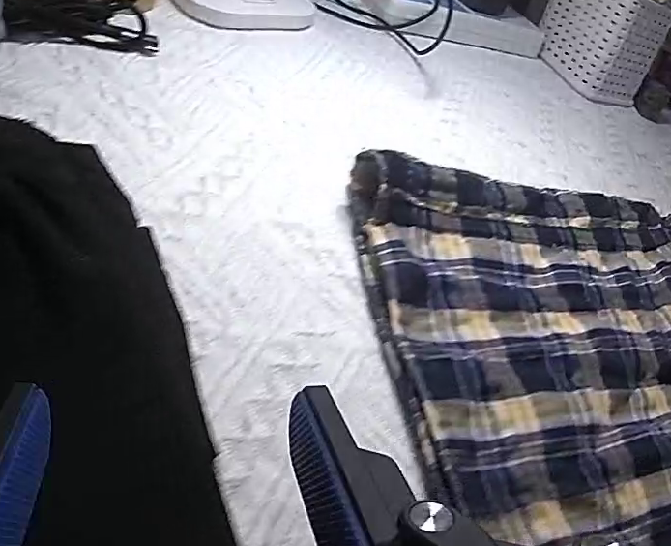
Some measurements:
Work out how far the plaid pants seen at <609, 356> is from the white textured cloth seen at <251, 230>. In centimetres, please. Tell me briefly. -> Best guess: 16.5 centimeters.
Pick the nearer of the spot at pixel <164, 28> and the plaid pants seen at <609, 356>. Tell me briefly. -> That's the plaid pants seen at <609, 356>.
What's the depth to the white textured cloth seen at <251, 230> in centimetres? Tell me briefly. -> Depth: 22.4 centimeters.
50 centimeters — is the spot at pixel <302, 124> closer than that to the camera? True or false? -> true
